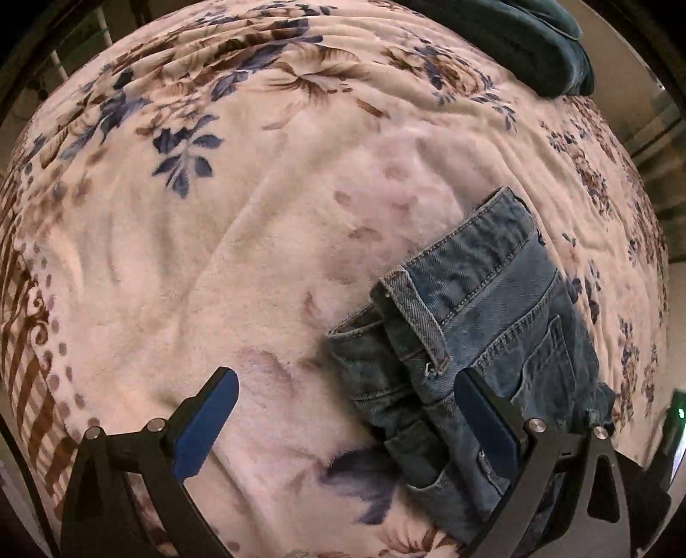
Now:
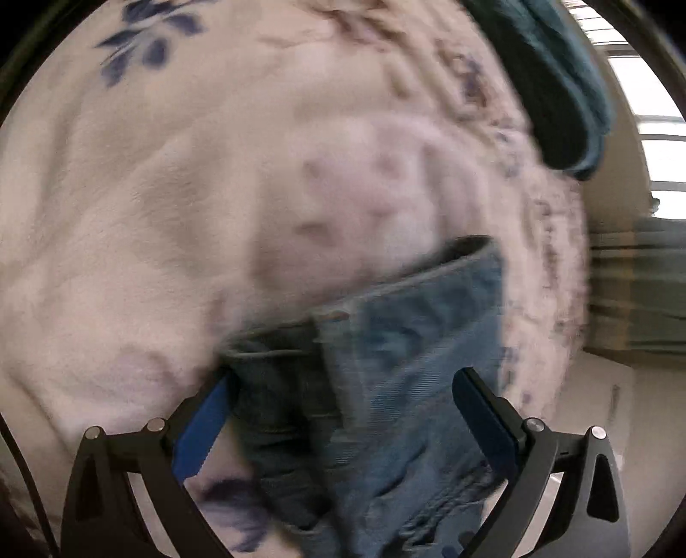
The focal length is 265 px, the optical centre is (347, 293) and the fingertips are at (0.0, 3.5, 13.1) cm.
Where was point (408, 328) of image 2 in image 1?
[455, 274]
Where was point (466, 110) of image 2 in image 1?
[442, 93]
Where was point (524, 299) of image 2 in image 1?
[576, 229]
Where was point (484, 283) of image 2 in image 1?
[509, 221]
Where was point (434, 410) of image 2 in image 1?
[514, 343]
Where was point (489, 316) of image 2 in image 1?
[529, 247]
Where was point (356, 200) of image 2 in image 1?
[383, 202]
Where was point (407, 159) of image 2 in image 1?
[409, 158]
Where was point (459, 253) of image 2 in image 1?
[479, 206]
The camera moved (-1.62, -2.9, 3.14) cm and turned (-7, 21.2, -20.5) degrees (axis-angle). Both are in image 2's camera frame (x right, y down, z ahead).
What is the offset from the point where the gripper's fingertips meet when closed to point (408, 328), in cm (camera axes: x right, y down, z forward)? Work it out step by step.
In image 1: (455, 274)
Lens distortion: small
With the camera's turn undone = (455, 274) rotated by (7, -21.2, 20.5) degrees = (359, 264)
Shift in y = 264 − 328 = -64 px
Pixels from centre = 264 − 293 = -29 px
Depth = (focal length × move down − pixels from centre × move ahead) / shift = (265 × (-2.9) − (-29) × 3.14) / (-64) = (-768.5 − (-91.06)) / (-64) = -677.44 / (-64) = 10.6 cm
Right of the camera = (x − centre x) × depth / focal length = (408 − 347) × 10.6 / 265 = 2.4 cm
Down from the camera = (y − centre y) × depth / focal length = (328 − 293) × 10.6 / 265 = 1.4 cm
Offset = (right, down, depth) − fingertips = (2.4, 1.4, 10.6) − (0.0, 3.5, 13.1) = (2.4, -2.1, -2.5) cm
Is that point where the fingertips would close? no
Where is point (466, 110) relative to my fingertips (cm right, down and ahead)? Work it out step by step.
In image 1: (442, 93)
Lens distortion: too large to triangulate
Depth ≈ 16.9 cm
Right of the camera ≈ 10.1 cm
Down from the camera ≈ -15.6 cm
Offset = (right, down, depth) − fingertips = (10.1, -15.6, 16.9) − (0.0, 3.5, 13.1) = (10.1, -19.1, 3.8) cm
Is that point where the fingertips would close? no
